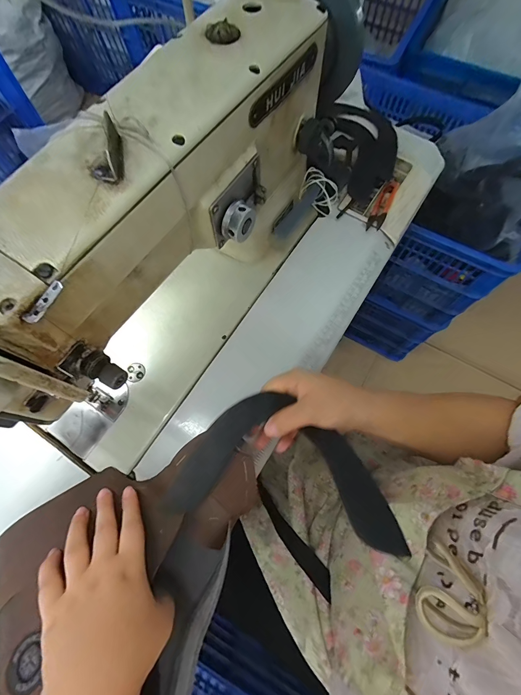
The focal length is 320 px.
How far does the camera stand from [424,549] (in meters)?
0.254

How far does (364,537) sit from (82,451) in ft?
1.054

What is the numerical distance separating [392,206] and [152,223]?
0.385 metres

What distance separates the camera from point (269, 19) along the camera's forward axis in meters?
0.282

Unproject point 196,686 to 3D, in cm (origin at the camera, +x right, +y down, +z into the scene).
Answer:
(-12.0, 63.7, 60.9)

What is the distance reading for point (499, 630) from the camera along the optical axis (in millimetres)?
185

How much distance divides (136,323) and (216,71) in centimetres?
29.2

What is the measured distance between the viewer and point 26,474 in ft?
2.186

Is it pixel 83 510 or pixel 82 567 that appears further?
pixel 83 510

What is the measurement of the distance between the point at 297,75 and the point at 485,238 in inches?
23.97

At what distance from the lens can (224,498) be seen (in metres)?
0.325

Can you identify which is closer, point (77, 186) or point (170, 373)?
point (77, 186)

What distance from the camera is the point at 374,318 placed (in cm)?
99.0

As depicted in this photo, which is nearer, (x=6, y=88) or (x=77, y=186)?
(x=77, y=186)

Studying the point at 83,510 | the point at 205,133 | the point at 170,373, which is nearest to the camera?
the point at 205,133

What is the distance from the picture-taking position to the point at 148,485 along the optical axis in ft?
1.152

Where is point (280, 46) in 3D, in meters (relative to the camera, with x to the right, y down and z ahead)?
(0.017, -0.254, 0.274)

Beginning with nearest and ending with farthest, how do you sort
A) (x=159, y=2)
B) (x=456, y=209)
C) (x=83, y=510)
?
(x=83, y=510), (x=456, y=209), (x=159, y=2)

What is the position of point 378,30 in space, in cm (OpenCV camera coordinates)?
(45.6, -122.3, 124.7)

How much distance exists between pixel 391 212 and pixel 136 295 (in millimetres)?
392

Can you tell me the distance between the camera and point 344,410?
0.328 meters

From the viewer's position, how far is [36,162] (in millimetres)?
229

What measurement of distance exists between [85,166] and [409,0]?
155.7 cm
